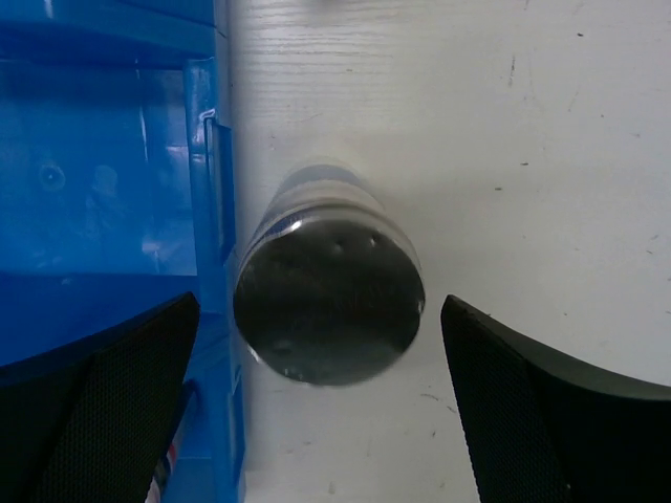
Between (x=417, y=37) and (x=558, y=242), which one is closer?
(x=417, y=37)

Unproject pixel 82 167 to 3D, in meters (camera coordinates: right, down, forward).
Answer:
(-0.151, -0.054, 0.242)

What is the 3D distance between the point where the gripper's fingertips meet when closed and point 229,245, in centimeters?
9.4

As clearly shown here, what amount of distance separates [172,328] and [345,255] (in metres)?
0.061

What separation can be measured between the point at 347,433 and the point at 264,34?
282 millimetres

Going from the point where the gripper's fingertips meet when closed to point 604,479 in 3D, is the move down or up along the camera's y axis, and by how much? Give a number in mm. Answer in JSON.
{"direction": "down", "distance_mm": 18}

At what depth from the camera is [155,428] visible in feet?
0.383

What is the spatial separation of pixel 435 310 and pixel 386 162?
10.9cm

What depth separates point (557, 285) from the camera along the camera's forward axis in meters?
0.287

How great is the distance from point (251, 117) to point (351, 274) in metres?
0.164

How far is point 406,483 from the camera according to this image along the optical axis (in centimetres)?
34.1

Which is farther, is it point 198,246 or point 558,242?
point 558,242

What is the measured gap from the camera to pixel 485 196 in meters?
0.264

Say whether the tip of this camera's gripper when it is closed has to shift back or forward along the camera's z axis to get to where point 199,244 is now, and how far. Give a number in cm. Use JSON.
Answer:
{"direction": "forward", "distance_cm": 5.9}

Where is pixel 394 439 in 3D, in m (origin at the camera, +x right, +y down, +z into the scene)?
(0.047, 0.144, 0.324)

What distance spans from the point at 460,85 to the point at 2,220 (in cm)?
29.0

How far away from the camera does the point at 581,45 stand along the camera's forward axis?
23.7 centimetres

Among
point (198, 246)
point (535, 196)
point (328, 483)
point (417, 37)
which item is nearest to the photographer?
point (198, 246)

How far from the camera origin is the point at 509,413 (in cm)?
9.2

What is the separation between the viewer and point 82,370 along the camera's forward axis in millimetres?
83

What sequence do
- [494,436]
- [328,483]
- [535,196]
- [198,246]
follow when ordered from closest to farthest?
1. [494,436]
2. [198,246]
3. [535,196]
4. [328,483]

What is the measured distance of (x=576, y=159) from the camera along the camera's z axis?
0.259m

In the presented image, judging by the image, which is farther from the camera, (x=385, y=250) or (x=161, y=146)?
(x=161, y=146)

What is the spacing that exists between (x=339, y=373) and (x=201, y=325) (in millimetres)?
107

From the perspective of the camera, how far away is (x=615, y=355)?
0.308 metres

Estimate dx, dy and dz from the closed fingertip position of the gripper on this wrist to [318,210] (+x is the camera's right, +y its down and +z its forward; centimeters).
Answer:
(0.2, -2.9, -3.9)

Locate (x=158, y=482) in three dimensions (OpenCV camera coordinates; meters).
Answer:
(-0.094, 0.120, 0.216)
